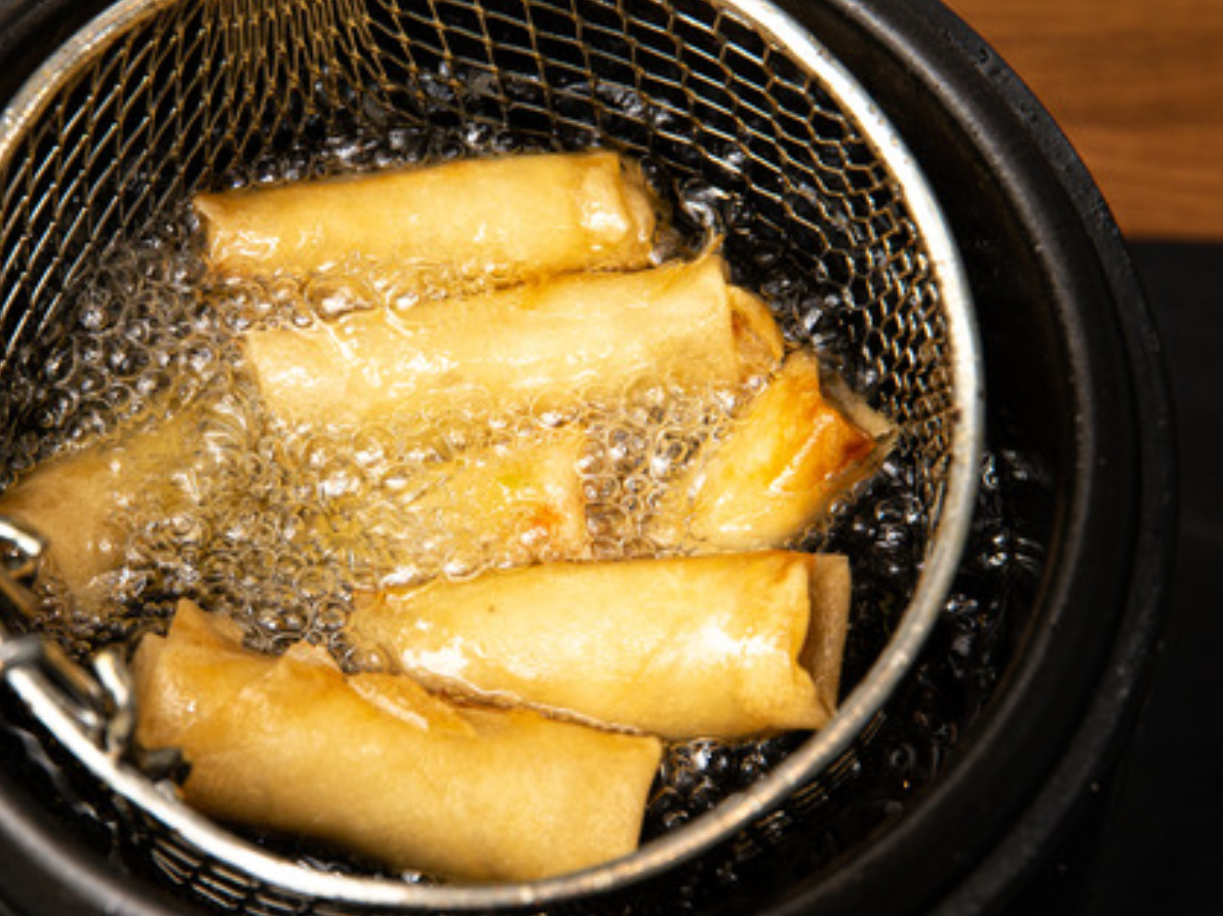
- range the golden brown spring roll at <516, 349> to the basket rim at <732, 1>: 2.7 inches.
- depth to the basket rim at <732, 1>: 14.8 inches.
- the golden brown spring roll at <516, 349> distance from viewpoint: 15.7 inches.
